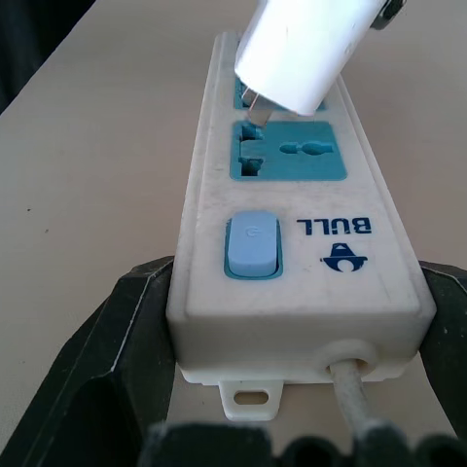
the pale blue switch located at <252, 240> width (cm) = 1.0
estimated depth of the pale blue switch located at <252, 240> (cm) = 8.3
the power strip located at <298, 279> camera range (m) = 0.080
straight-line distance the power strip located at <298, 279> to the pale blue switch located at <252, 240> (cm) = 1.3
